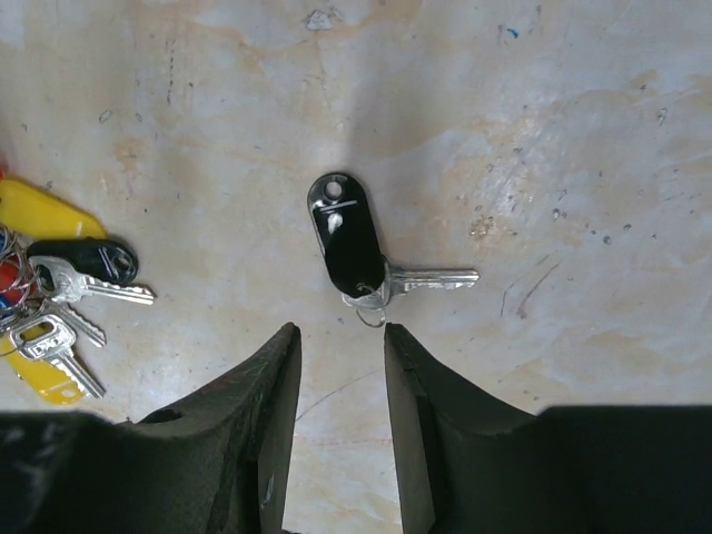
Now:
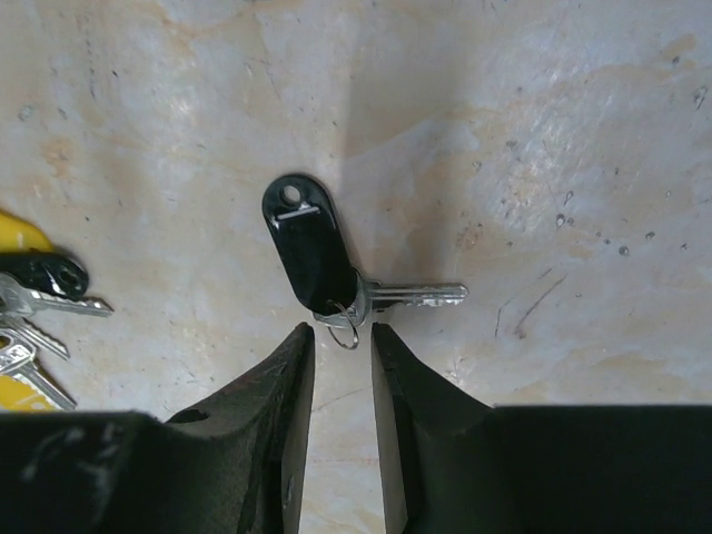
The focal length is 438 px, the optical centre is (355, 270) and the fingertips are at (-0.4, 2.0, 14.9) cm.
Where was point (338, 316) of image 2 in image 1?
[366, 298]
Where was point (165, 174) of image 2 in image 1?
[223, 171]
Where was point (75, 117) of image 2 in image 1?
[149, 120]
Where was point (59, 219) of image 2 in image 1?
[119, 210]
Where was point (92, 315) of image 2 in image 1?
[135, 302]
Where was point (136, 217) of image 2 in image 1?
[191, 209]
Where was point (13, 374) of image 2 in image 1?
[51, 359]
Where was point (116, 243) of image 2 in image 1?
[169, 232]
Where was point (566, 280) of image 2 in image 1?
[561, 266]
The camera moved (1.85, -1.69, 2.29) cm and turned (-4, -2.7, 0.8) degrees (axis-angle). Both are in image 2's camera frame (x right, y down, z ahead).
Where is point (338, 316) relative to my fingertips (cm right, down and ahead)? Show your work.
In image 1: (366, 298)
Lens distortion: small
Without the rotation = (366, 298) rotated by (4, 2.7, -0.8) degrees = (387, 267)
Shift in x = 387 − 338 = 49 px
Pixels from centre = 387 − 355 = 32 px
Depth = (focal length × move right − pixels from centre × move ahead) ÷ shift = (438 × 1.85 − 32 × 2.29) ÷ 49 = (810.3 − 73.28) ÷ 49 = 737.02 ÷ 49 = 15.0 cm
Right of the camera = (x − centre x) × depth ÷ focal length = (338 − 355) × 15.0 ÷ 438 = -0.6 cm
Down from the camera = (y − centre y) × depth ÷ focal length = (316 − 270) × 15.0 ÷ 438 = 1.6 cm
From the fingertips = (right, down, depth) − fingertips = (-0.6, 1.6, 15.0) − (-0.4, 2.0, 14.9) = (-0.2, -0.4, 0.1) cm
Between the fingers? yes
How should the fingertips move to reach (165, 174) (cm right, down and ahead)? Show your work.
In image 1: (223, 171)
Lens distortion: small
Without the rotation = (223, 171) rotated by (4, 2.7, -0.8) degrees = (241, 142)
Shift in x = 241 − 165 = 76 px
Pixels from centre = 241 − 355 = -114 px
Depth = (focal length × move right − pixels from centre × move ahead) ÷ shift = (438 × 1.85 − (-114) × 2.29) ÷ 76 = (810.3 − (-261.06)) ÷ 76 = 1071.36 ÷ 76 = 14.1 cm
Right of the camera = (x − centre x) × depth ÷ focal length = (165 − 355) × 14.1 ÷ 438 = -6.1 cm
Down from the camera = (y − centre y) × depth ÷ focal length = (174 − 270) × 14.1 ÷ 438 = -3.1 cm
From the fingertips = (right, down, depth) − fingertips = (-6.1, -3.1, 14.1) − (-0.4, 2.0, 14.9) = (-5.7, -5.1, -0.8) cm
Between the fingers? no
